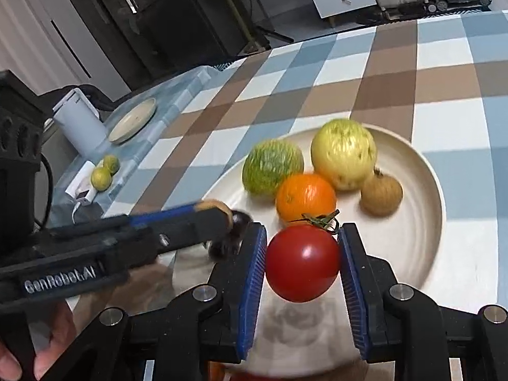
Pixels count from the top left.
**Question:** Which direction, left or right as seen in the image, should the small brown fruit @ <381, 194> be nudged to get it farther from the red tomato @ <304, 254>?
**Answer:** right

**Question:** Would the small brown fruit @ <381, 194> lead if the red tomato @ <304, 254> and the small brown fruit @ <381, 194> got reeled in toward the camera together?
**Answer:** no

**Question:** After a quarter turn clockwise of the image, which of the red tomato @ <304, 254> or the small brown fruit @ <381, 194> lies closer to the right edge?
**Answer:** the small brown fruit

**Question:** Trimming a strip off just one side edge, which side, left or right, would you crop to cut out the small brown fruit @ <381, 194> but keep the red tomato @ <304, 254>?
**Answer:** right

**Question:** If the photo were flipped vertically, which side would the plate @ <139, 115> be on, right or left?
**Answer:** left

